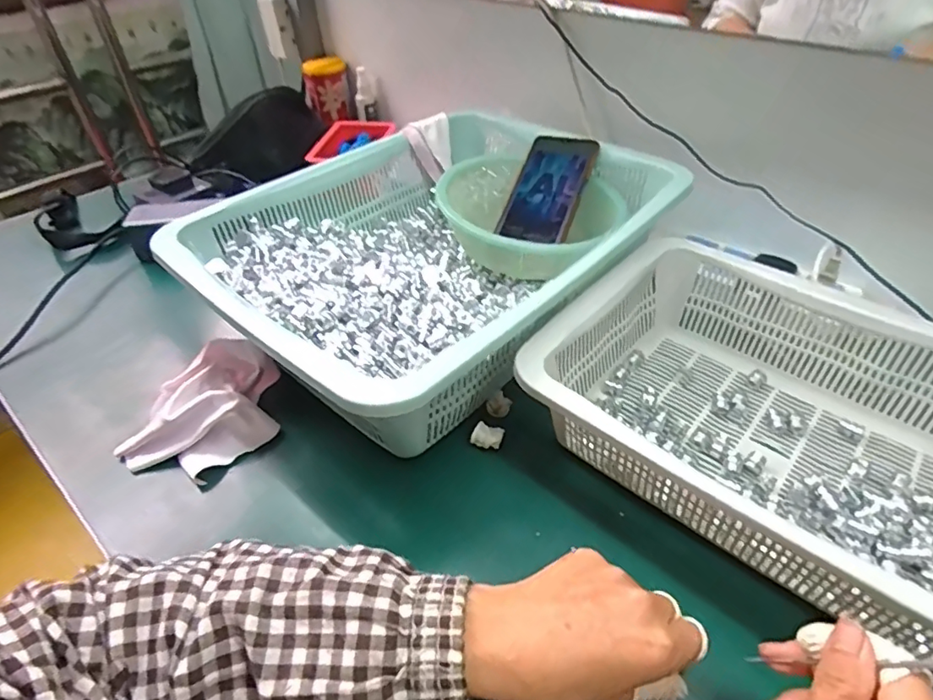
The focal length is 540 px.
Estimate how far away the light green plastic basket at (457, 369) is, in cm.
51.7
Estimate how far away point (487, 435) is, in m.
0.417
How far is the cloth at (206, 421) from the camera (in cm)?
42.6
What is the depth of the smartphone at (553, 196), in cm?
56.8
